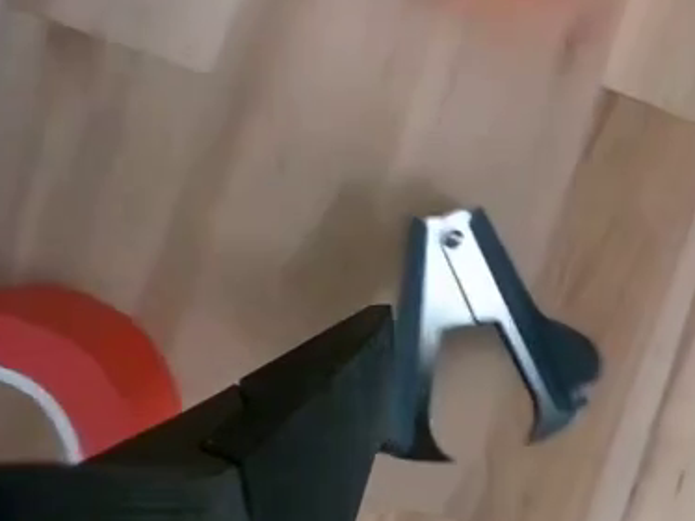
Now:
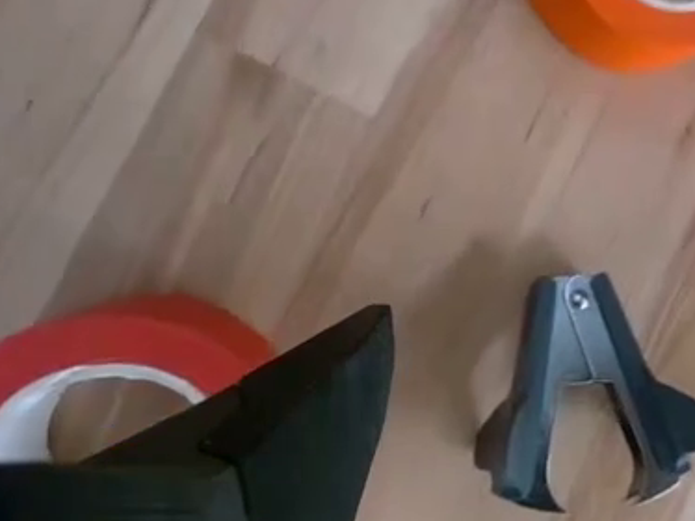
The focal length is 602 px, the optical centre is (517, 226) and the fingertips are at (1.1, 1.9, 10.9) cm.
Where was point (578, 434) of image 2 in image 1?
[464, 379]
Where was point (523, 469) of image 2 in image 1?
[401, 422]
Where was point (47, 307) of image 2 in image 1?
out of view
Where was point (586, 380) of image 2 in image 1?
[468, 322]
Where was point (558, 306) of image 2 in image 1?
[431, 248]
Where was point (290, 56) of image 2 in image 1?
[108, 20]
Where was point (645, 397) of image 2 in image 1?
[534, 334]
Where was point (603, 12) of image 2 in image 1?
out of view
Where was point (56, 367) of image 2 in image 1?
out of view
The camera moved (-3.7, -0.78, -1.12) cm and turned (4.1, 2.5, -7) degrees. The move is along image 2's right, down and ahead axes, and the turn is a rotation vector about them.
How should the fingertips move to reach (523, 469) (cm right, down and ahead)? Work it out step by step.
In image 1: (401, 422)
Lens distortion: small
Corrected for the turn = (401, 422) rotated by (-4.1, -2.5, 7) degrees = (344, 455)
Disparity in x = 344 − 523 = -179 px
Pixels from centre = 344 − 517 = -173 px
Depth = (focal length × move right − pixels from centre × move ahead) / disparity = (602 × (-3.7) − (-173) × (-1.12)) / (-179) = (-2227.4 − 193.76) / (-179) = -2421.16 / (-179) = 13.5 cm
Right of the camera = (x − centre x) × depth / focal length = (523 − 517) × 13.5 / 602 = 0.1 cm
Down from the camera = (y − centre y) × depth / focal length = (469 − 226) × 13.5 / 602 = 5.4 cm
Offset = (right, down, depth) − fingertips = (0.1, 5.4, 13.5) − (1.1, 1.9, 10.9) = (-1.0, 3.5, 2.6) cm
If I closed now, would that point be between the fingertips? no
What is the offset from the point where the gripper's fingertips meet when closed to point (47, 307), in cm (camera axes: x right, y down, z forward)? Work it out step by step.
In image 1: out of view, so can't triangulate
Depth ≈ 13.2 cm
Right of the camera ≈ -10.5 cm
Down from the camera ≈ 1.8 cm
Offset = (right, down, depth) − fingertips = (-10.5, 1.8, 13.2) − (1.1, 1.9, 10.9) = (-11.6, -0.1, 2.3) cm
If I closed now, would that point be between the fingertips? no
